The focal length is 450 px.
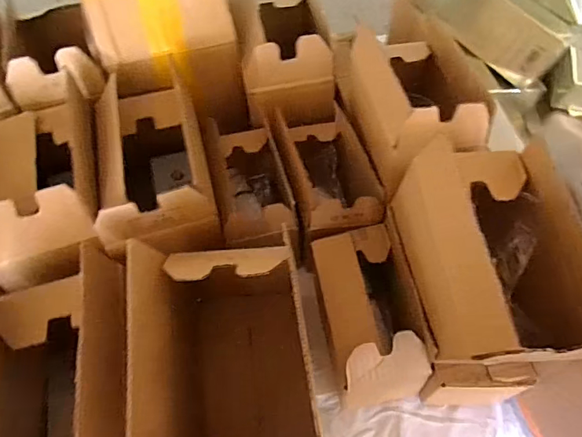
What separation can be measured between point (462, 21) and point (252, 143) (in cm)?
31.7

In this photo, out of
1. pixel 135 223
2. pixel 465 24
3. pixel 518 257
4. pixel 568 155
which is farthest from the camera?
pixel 465 24

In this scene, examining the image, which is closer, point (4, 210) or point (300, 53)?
point (4, 210)

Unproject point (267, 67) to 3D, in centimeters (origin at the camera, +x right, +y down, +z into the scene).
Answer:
(-3.1, -20.0, 59.7)

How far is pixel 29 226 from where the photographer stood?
0.512 m

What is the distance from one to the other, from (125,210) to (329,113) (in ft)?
1.037

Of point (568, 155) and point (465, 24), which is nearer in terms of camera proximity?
point (568, 155)

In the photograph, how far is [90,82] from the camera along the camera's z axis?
2.037 feet

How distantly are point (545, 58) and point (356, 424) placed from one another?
0.491 m

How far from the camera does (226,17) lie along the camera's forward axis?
612mm

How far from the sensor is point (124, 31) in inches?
23.37

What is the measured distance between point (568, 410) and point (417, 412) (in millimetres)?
174

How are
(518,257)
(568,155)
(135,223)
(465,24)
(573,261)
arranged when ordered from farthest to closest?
(465,24) > (568,155) > (135,223) > (518,257) > (573,261)

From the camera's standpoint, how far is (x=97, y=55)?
0.600 meters

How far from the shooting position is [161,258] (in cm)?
44.5

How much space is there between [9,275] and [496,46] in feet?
2.114

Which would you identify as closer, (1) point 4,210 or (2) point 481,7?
(1) point 4,210

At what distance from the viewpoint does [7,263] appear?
50.3 centimetres

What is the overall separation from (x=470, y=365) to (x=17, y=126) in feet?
2.051

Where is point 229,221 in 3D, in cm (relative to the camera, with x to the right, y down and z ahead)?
(-7.3, 0.3, 53.9)

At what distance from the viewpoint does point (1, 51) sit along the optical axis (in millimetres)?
621

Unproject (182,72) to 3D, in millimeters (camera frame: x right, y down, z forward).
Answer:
(-146, -196, 604)

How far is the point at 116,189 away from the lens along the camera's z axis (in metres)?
0.497
